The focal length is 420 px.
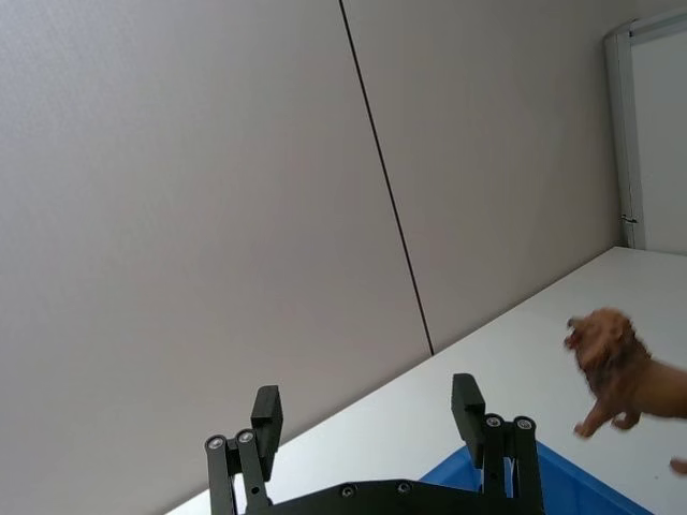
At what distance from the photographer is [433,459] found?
42.5 cm

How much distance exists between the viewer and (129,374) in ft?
1.408

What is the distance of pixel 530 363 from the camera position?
52.2 cm

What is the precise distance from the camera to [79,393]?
40.9 centimetres

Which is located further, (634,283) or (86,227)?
(634,283)

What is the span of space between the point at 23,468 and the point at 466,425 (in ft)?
1.477

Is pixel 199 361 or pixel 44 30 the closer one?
pixel 44 30

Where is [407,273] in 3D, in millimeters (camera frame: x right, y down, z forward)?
(83, 29, 568)

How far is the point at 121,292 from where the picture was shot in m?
0.419

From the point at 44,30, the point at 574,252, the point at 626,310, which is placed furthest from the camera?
the point at 574,252

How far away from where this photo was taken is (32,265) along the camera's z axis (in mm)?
385

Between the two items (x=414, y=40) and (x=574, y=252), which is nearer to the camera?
(x=414, y=40)

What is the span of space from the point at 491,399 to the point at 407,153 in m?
0.312

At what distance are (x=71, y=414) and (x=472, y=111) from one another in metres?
0.582

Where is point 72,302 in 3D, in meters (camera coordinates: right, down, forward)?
(-0.261, 0.049, 0.401)

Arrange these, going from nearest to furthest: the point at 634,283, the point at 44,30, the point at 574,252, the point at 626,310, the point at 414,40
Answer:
the point at 44,30 < the point at 414,40 < the point at 626,310 < the point at 634,283 < the point at 574,252

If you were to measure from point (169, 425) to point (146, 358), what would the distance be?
8.0 centimetres

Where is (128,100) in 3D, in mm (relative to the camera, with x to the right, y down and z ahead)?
(-206, -143, 398)

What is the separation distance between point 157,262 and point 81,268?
0.068 meters

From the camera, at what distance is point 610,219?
0.723 m

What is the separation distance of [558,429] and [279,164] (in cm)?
40.0

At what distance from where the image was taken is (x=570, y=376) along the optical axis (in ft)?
1.583

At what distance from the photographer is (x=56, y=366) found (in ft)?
1.306
